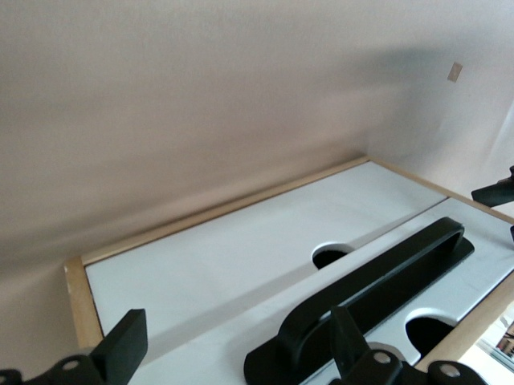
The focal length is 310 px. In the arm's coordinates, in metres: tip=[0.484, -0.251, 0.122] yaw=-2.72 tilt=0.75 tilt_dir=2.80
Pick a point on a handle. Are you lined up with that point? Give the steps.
Handle: pixel (377, 273)
Going straight down, the gripper lands at: (157, 202)
Gap right in the image ≈ 0.084 m
Gap up in the image ≈ -0.003 m
Image right, in the arm's axes = (cos(yaw), sin(yaw)) = (cos(-2.72), sin(-2.72)) = (-0.912, -0.409)
Image up, in the arm's axes = (-sin(yaw), cos(yaw)) = (0.409, -0.912)
Move = gap right × image right + gap up × image up = 0.084 × (-0.912, -0.409) + (-0.003) × (0.409, -0.912) = (-0.078, -0.032) m
New position = tip + move = (0.484, -0.251) + (-0.078, -0.032) = (0.406, -0.283) m
Distance to move = √((-0.078)² + (-0.032)²) = 0.084 m
Lined up (within 0.02 m)? 0.084 ≥ 0.02, so no
